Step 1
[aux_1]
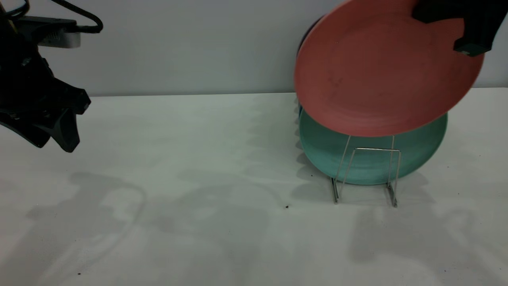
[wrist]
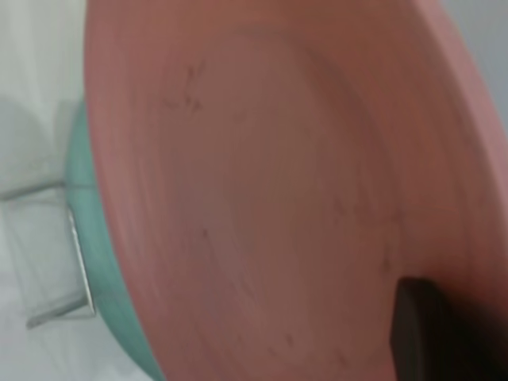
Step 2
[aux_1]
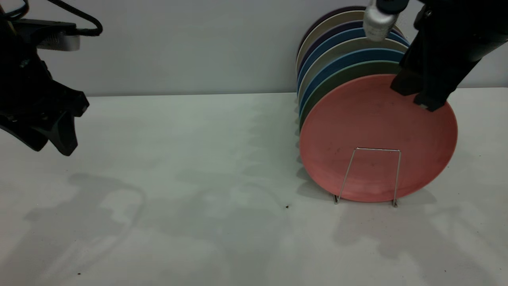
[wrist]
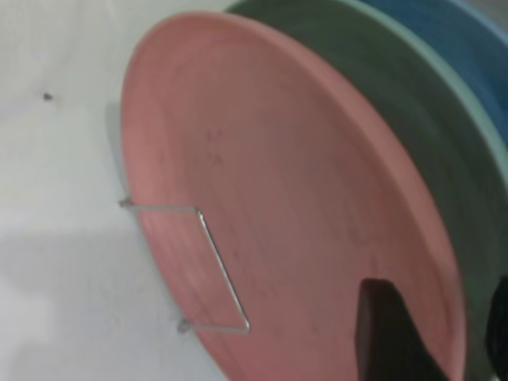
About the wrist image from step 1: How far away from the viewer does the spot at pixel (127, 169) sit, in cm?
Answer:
25.2cm.
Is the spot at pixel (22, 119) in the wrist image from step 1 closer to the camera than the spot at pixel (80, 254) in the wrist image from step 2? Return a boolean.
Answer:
False
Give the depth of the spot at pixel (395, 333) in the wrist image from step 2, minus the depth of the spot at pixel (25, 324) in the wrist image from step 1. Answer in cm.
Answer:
-22.6cm.
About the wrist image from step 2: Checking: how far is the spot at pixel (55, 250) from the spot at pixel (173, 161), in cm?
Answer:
8.5cm.
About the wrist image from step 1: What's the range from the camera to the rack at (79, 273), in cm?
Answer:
34.6cm.
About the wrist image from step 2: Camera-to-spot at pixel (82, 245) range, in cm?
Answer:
28.4cm.
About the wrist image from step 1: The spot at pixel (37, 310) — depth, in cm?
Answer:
32.6cm.
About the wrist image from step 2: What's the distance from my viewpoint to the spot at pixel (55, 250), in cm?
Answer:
27.7cm.
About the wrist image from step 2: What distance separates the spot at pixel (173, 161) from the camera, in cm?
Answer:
26.6cm.
